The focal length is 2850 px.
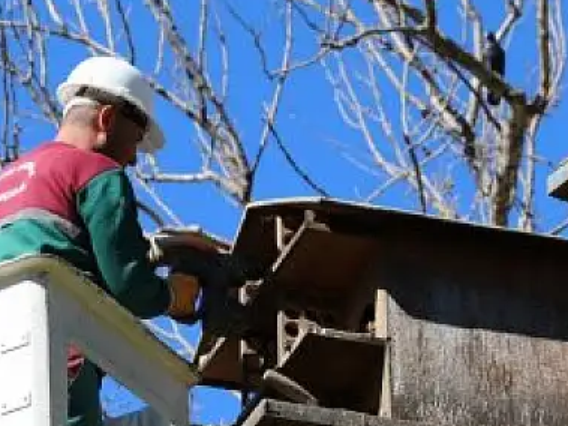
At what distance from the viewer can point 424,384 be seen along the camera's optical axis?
313 inches

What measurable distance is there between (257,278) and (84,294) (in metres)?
2.29

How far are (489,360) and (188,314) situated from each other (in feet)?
3.61

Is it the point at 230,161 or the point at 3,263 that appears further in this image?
the point at 230,161

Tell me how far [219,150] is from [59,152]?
7.60m

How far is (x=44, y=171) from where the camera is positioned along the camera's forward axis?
21.7ft

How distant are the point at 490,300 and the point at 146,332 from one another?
2.14 metres

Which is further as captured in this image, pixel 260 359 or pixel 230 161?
pixel 230 161

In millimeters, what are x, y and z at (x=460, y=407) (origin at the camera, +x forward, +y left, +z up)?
(7954, -493, -542)

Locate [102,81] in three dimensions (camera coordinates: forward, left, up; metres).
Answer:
(6.87, 0.44, 0.32)

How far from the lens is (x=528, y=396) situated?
8.08m

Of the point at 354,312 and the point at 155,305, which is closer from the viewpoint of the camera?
the point at 155,305

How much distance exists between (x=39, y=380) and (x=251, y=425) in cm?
154

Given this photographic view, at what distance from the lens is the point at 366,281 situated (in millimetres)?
8202

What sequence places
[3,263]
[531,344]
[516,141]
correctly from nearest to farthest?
1. [3,263]
2. [531,344]
3. [516,141]

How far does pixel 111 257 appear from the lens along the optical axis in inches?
255

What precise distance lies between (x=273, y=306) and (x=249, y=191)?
5681 millimetres

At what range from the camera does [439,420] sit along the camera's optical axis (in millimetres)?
7889

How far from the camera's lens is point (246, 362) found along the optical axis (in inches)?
328

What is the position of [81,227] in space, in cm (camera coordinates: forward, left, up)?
(658, 47, -3)

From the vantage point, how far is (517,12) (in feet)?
45.8

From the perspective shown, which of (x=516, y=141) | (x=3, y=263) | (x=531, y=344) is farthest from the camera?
(x=516, y=141)

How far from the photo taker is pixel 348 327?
27.1 ft
